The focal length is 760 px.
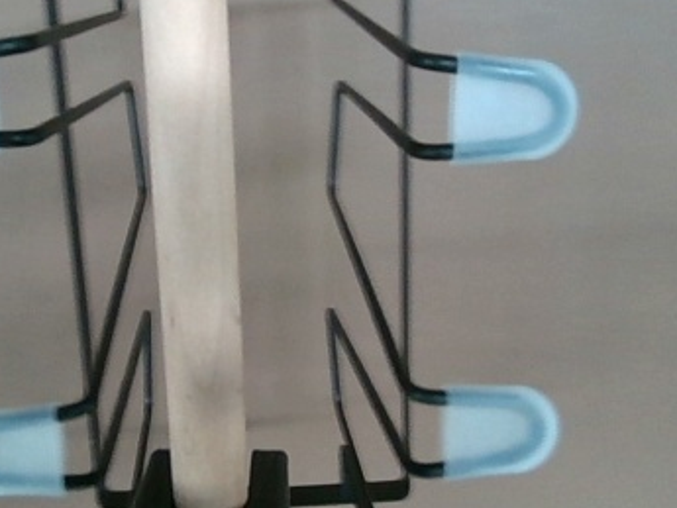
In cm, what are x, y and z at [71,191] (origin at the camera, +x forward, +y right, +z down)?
(41.2, -14.9, -3.5)

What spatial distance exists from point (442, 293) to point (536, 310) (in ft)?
0.182

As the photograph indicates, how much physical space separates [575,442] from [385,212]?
18.4cm

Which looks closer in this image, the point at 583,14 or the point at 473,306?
the point at 583,14

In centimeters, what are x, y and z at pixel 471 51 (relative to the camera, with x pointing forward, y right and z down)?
(40.6, 7.0, -10.8)

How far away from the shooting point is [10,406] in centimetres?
45.6

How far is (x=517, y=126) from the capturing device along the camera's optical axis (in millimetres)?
134

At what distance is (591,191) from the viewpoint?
1.418 feet

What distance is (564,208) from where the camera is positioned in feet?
1.424

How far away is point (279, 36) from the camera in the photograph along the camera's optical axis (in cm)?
39.7

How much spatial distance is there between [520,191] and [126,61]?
8.94 inches

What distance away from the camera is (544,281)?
446 millimetres

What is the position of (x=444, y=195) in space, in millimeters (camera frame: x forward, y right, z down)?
(427, 58, -33)

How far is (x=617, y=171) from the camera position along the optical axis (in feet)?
1.410

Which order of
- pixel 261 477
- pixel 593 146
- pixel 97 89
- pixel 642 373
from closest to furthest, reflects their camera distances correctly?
pixel 261 477, pixel 97 89, pixel 593 146, pixel 642 373

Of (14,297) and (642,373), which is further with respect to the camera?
(642,373)

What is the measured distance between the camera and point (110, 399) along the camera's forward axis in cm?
44.7

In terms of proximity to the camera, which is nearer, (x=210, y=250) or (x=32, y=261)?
(x=210, y=250)

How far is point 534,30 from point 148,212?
0.758 ft

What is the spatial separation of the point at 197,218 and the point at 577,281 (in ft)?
1.185

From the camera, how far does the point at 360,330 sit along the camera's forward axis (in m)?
0.447

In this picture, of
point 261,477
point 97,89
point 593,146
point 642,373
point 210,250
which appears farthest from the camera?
point 642,373

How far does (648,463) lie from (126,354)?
12.60 inches
